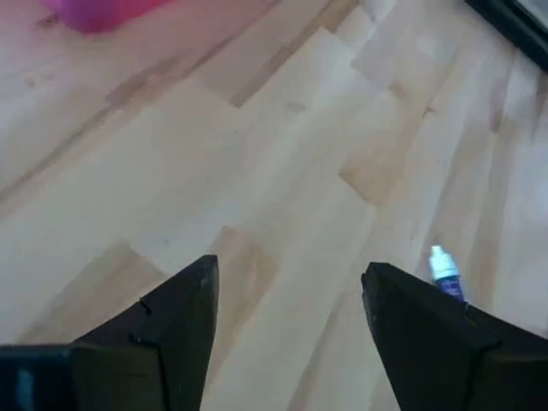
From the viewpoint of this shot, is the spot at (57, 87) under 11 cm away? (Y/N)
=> N.
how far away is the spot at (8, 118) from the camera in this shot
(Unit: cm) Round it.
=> 20 cm.
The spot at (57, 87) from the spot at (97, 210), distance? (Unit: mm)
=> 82 mm.
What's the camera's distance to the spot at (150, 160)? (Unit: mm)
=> 224 mm.
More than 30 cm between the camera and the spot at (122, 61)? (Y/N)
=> N.
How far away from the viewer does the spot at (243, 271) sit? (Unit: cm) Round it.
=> 22 cm.
